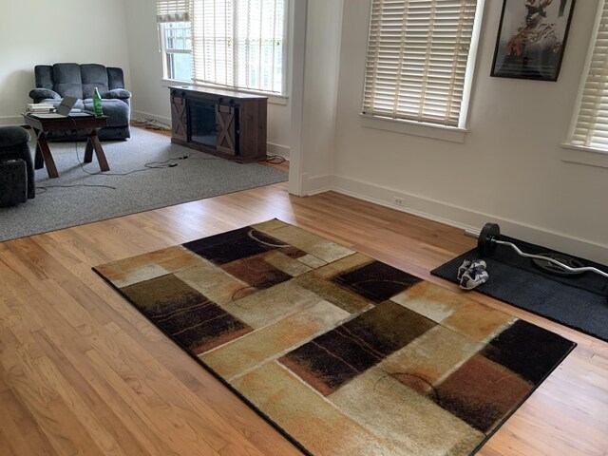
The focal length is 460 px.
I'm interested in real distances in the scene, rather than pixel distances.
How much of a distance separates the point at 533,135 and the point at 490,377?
202 centimetres

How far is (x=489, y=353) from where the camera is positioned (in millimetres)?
2209

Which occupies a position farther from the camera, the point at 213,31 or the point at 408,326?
the point at 213,31

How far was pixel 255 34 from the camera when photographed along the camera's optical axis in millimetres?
5758

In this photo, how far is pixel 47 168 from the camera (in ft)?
15.2

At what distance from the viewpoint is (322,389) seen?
1.92m

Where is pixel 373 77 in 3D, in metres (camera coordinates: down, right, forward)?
(-1.34, 0.62, 4.11)

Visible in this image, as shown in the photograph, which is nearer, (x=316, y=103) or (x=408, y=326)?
(x=408, y=326)

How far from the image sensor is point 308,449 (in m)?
1.64

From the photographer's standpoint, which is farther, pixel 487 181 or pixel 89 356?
pixel 487 181

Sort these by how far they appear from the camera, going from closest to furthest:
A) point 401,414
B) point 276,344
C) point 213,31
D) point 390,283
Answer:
point 401,414
point 276,344
point 390,283
point 213,31

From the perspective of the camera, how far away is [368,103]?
4223 mm

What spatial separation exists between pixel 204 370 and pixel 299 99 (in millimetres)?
2806

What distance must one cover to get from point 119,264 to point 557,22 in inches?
128

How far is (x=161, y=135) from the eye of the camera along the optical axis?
7.01 meters

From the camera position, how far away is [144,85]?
795cm

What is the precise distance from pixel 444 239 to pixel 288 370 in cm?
203

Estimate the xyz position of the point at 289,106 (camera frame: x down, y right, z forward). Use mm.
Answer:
(-1473, -179, 5609)

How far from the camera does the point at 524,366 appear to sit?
214 cm

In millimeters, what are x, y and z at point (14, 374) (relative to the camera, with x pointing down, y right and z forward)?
(616, -1214, 1937)

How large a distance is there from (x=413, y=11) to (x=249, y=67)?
9.13ft

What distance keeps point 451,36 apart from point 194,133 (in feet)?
12.4

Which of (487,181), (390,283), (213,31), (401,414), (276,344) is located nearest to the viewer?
(401,414)
